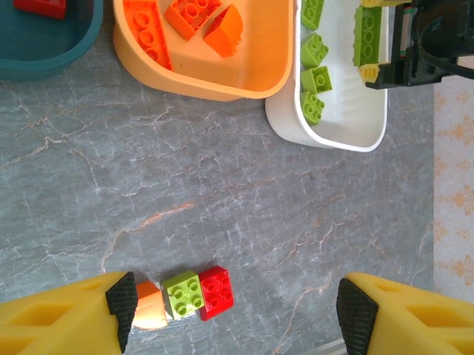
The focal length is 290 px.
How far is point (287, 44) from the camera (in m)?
0.281
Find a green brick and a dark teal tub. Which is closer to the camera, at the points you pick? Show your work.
Green brick: pixel (181, 290), depth ≈ 26.4 cm
Dark teal tub: pixel (38, 46), depth ≈ 22.1 cm
Depths: 22.1 < 26.4
Closer to the camera: dark teal tub
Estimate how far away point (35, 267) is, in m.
0.221
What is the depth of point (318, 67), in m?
0.361
